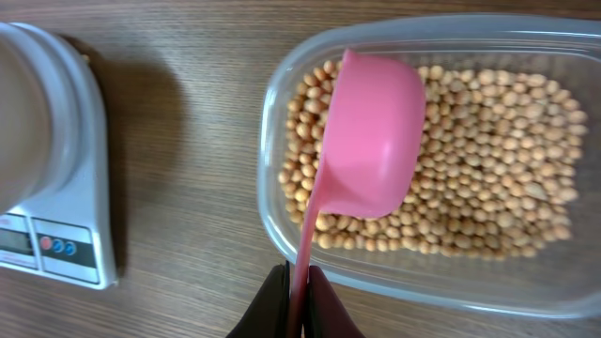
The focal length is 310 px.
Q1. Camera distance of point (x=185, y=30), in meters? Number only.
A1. 0.23

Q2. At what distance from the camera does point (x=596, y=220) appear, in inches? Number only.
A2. 5

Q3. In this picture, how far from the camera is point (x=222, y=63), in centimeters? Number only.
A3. 22

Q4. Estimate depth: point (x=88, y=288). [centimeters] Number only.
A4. 29

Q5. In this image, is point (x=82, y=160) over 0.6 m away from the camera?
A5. no

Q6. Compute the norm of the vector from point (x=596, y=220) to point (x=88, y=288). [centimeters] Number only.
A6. 38

